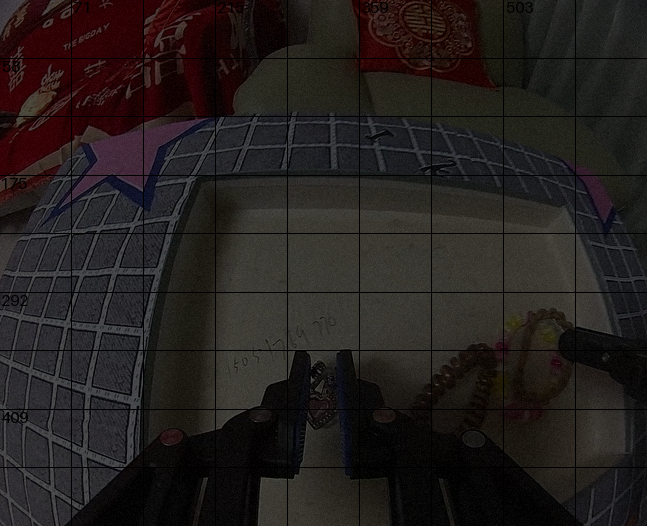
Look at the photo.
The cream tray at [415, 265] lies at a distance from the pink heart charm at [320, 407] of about 10.4 cm.
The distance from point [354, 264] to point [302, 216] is 4.9 cm.
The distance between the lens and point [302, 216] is 19.4 cm.
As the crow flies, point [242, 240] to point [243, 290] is 3.7 cm.
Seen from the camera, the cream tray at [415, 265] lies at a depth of 17.7 cm.
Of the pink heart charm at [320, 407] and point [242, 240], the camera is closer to the pink heart charm at [320, 407].
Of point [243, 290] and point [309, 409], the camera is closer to point [309, 409].
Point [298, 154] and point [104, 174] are 21.0 cm apart.
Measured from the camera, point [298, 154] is 23.5 cm away.
